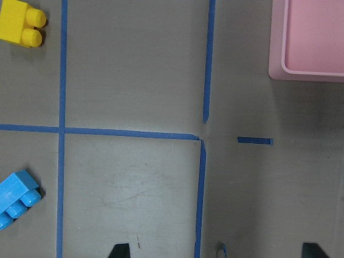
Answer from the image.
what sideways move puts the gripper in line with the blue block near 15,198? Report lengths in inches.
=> Left 12.0in
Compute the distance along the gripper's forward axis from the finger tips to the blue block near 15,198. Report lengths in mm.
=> 284mm
